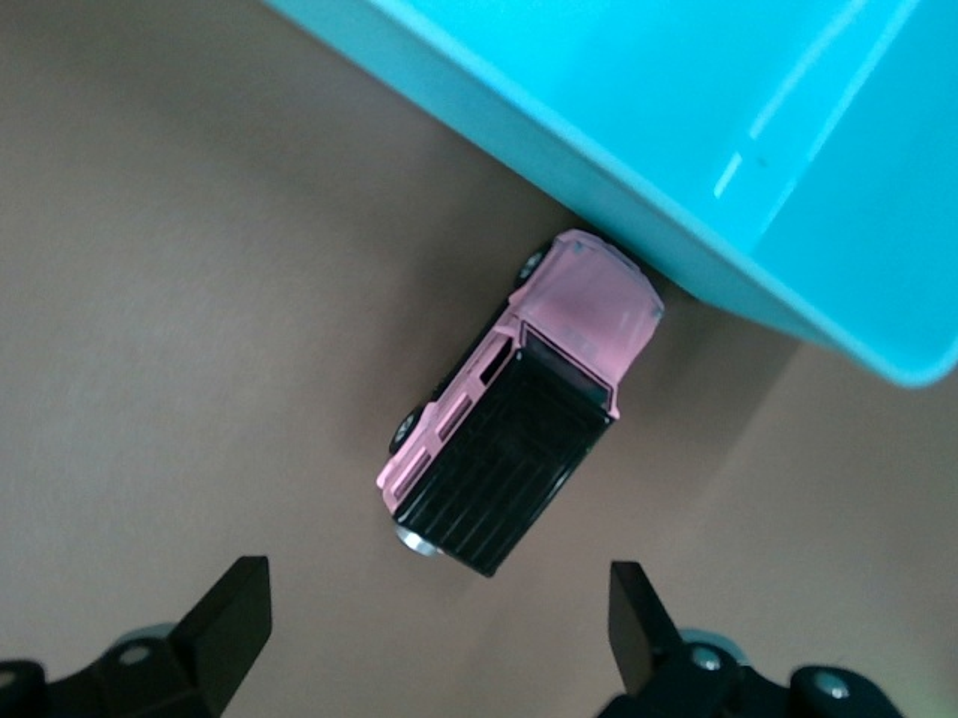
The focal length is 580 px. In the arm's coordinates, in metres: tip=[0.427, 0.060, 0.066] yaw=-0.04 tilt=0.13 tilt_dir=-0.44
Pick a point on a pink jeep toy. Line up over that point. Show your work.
Pink jeep toy: pixel (517, 406)
Where the gripper would land: (438, 523)
Error right in the picture ≈ 0.026 m
Error up in the picture ≈ 0.039 m
Picture right, in the arm's axes = (cos(yaw), sin(yaw)) = (cos(-0.04), sin(-0.04)) = (0.999, -0.040)
Picture up, in the arm's axes = (-sin(yaw), cos(yaw)) = (0.040, 0.999)
Move = error right × picture right + error up × picture up = 0.026 × (0.999, -0.040) + 0.039 × (0.040, 0.999) = (0.028, 0.038) m
Target = tip + move = (0.427, 0.060) + (0.028, 0.038) = (0.455, 0.098) m
Length of the move = √(0.028² + 0.038²) = 0.047 m
Lined up before the move (within 0.02 m)? 0.047 ≥ 0.02, so no
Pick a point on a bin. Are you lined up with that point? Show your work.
Bin: pixel (719, 148)
Where the gripper would land: (438, 523)
Error right in the picture ≈ 0.114 m
Error up in the picture ≈ 0.130 m
Picture right, in the arm's axes = (cos(yaw), sin(yaw)) = (cos(-0.04), sin(-0.04)) = (0.999, -0.040)
Picture up, in the arm's axes = (-sin(yaw), cos(yaw)) = (0.040, 0.999)
Move = error right × picture right + error up × picture up = 0.114 × (0.999, -0.040) + 0.130 × (0.040, 0.999) = (0.119, 0.125) m
Target = tip + move = (0.427, 0.060) + (0.119, 0.125) = (0.546, 0.185) m
Length of the move = √(0.119² + 0.125²) = 0.173 m
Lined up (within 0.02 m)? 0.173 ≥ 0.02, so no
